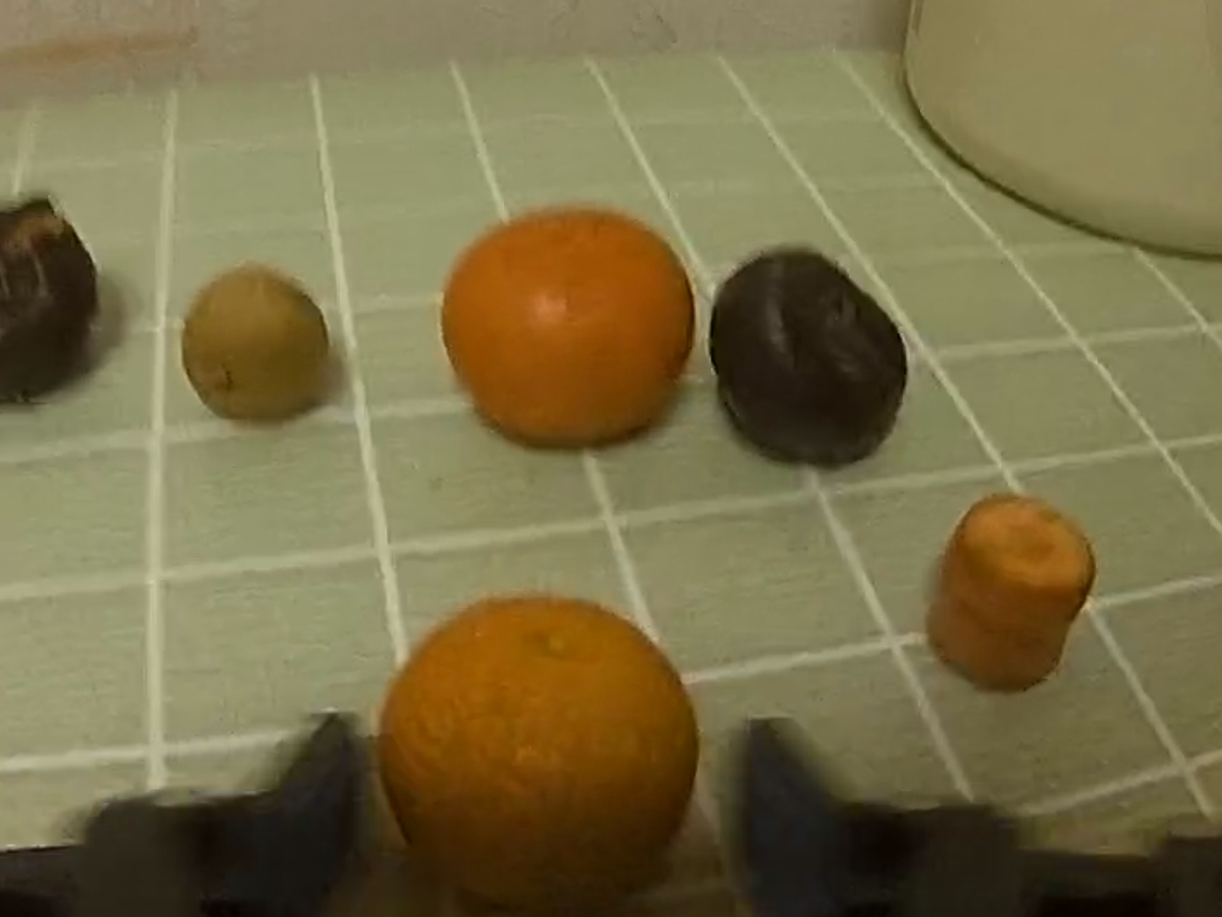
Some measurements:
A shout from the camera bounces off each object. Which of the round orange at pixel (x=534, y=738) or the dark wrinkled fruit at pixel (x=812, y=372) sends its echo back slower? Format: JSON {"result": "the dark wrinkled fruit"}
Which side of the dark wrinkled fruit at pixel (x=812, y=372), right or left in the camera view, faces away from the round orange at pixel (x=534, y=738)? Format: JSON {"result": "right"}
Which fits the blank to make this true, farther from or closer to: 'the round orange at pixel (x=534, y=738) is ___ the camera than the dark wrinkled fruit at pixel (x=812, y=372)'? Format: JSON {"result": "closer to"}
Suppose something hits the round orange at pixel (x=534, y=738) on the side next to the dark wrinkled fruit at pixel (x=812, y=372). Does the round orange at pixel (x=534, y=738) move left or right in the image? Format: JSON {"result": "left"}
